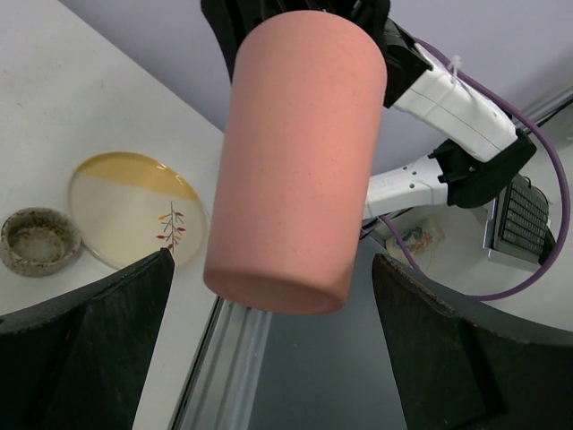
Question: From the camera's point of view, how much farther is pixel (197,281) than pixel (487,146)? Round it. Reply in plain English.
Answer: Measured from the camera, pixel (197,281) sits behind pixel (487,146) by 9 centimeters.

Question: If you stretched a string from pixel (537,110) straight to pixel (21,147), how long would it be? Round it. Reply in plain English.
Answer: distance from pixel (537,110) to pixel (21,147) is roughly 91 centimeters

Question: Pixel (537,110) is it farther from camera than pixel (21,147)?
Answer: Yes

Question: Let me know whether pixel (415,191) is farther from the camera than 100 centimeters.
Answer: No

